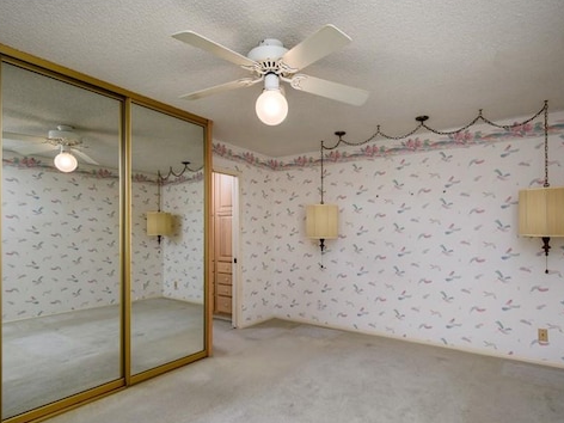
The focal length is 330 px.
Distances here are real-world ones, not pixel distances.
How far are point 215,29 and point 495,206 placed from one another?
303 centimetres

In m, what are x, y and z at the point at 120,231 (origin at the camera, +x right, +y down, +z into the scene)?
(-1.30, 0.16, 2.83)

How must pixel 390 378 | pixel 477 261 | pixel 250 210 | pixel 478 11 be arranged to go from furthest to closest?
pixel 250 210 → pixel 477 261 → pixel 390 378 → pixel 478 11

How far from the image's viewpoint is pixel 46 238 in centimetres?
252

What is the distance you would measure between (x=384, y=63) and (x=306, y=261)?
298 centimetres

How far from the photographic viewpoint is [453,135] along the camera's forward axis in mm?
3503

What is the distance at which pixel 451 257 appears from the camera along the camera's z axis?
11.4 feet

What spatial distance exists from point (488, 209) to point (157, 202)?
10.7ft

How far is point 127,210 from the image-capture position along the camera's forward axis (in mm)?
2872

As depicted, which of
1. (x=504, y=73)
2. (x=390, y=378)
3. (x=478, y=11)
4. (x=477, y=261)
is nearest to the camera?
(x=478, y=11)

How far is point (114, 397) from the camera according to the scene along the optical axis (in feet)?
8.59

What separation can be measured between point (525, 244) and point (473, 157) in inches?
39.9

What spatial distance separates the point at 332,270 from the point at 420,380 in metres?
1.86

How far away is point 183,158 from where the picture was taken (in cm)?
333

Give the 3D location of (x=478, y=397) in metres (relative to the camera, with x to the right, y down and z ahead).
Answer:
(1.51, 1.42, 2.40)

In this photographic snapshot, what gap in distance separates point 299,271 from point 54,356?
2895 mm

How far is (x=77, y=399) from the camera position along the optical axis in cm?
250

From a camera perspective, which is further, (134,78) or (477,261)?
(477,261)

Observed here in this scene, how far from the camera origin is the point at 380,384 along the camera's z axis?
2.69 metres

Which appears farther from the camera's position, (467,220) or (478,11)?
(467,220)

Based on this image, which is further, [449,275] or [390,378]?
[449,275]

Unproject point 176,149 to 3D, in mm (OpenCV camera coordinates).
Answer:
(-990, -582, 3302)

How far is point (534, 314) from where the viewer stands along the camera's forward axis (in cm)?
301
